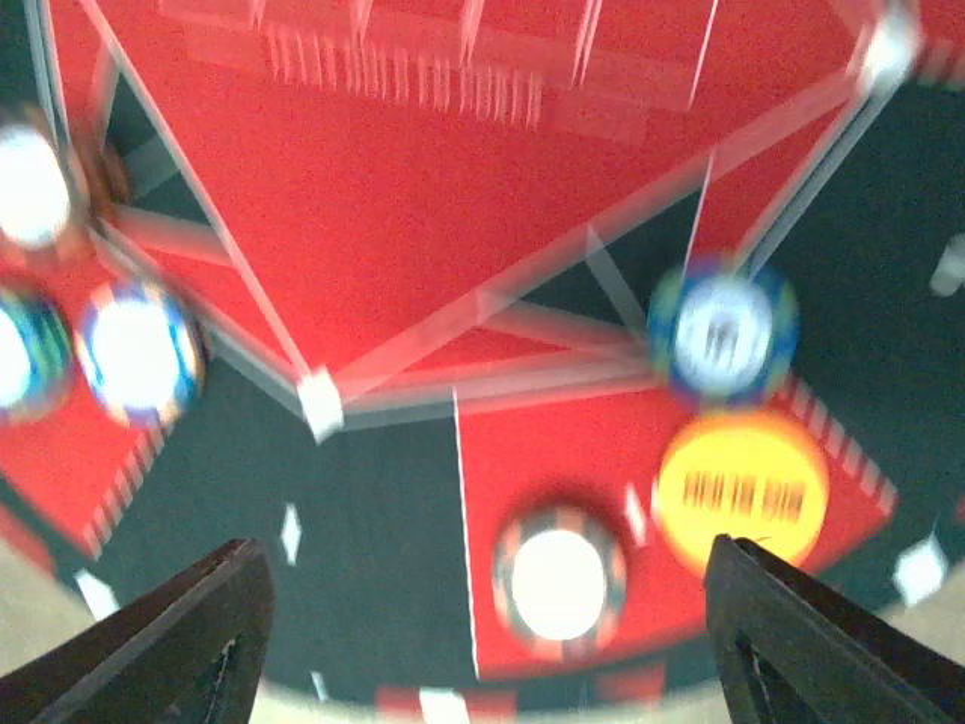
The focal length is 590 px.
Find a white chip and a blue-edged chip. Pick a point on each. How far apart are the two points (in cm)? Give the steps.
White chip: pixel (558, 584), depth ≈ 17.2 cm
Blue-edged chip: pixel (139, 340), depth ≈ 19.0 cm
Gap across the image ≈ 15.2 cm
Depth gap = 19.0 - 17.2 = 1.8 cm
Straight-line distance = sqrt(gap across the image^2 + depth gap^2) = sqrt(15.2^2 + 1.8^2) = 15.3 cm
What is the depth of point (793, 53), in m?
0.17
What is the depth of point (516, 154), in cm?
18.5
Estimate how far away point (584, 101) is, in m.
0.18
